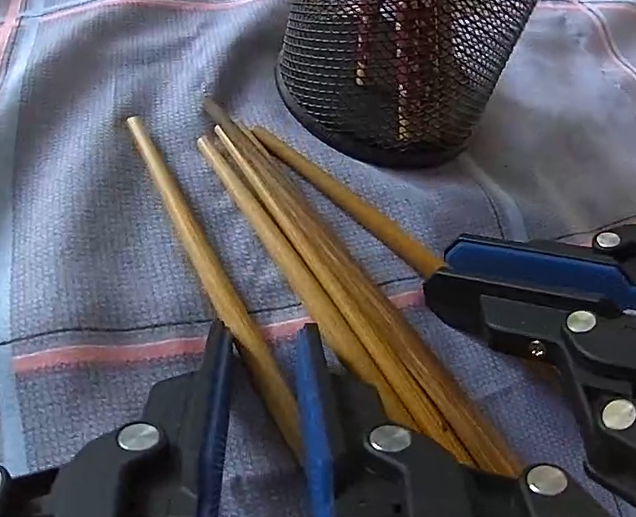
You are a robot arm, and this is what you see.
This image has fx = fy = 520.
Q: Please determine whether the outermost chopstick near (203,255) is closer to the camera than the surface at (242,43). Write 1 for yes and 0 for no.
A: 1
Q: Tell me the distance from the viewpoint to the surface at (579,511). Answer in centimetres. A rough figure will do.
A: Its depth is about 6 centimetres.
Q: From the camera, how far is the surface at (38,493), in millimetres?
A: Close to 68 millimetres.
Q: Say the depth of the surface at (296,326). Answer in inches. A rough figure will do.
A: The camera is 5 inches from the surface at (296,326).
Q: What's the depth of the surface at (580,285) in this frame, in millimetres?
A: 122 millimetres or so.
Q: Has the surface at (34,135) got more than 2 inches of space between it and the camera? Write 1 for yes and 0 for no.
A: 1
